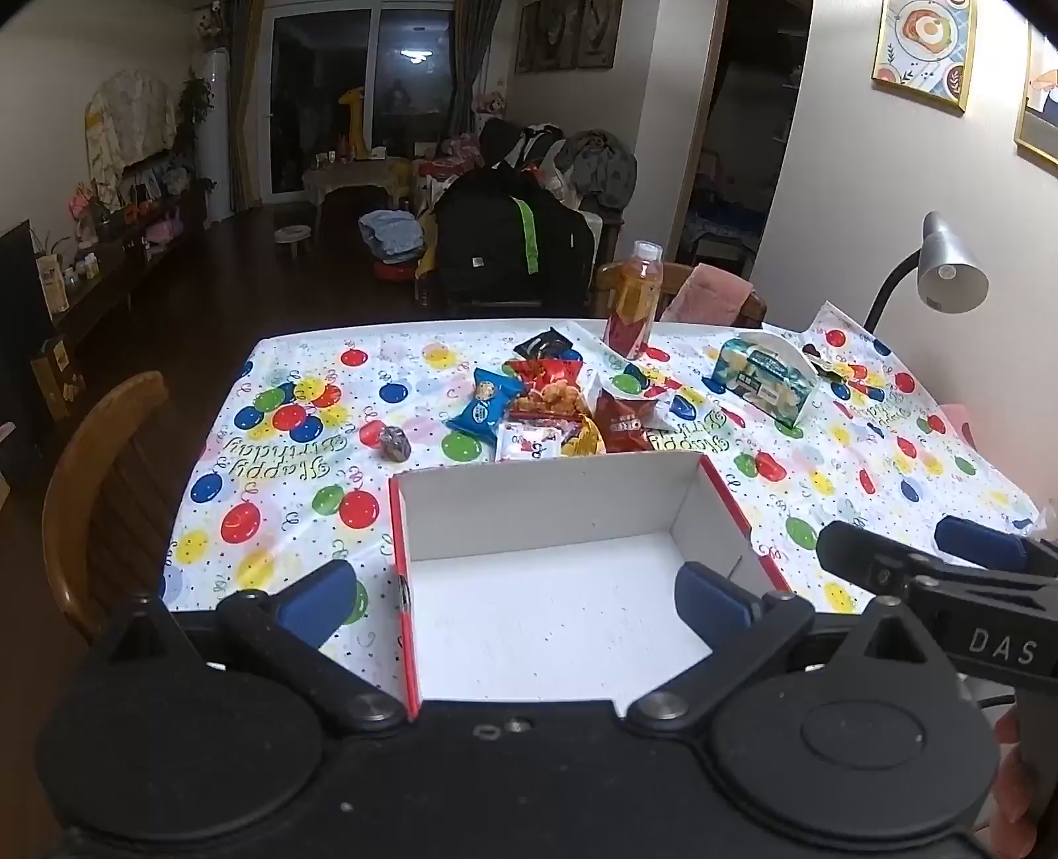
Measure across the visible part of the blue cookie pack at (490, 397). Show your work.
True size ≈ 8.1 cm
Endpoints: (470, 435), (502, 375)
Size in the image = √((502 - 470)² + (435 - 375)²) = 68 px
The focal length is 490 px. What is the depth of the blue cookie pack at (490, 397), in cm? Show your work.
Distance from the camera = focal length · true size / size in the image = 490 · 8.1 / 68 = 58.4 cm
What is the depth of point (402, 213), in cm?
256.1
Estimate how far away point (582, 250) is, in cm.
203.2
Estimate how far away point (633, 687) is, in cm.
36.1
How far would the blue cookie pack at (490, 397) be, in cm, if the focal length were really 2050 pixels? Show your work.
Distance from the camera = focal length · true size / size in the image = 2050 · 8.1 / 68 = 244.2 cm
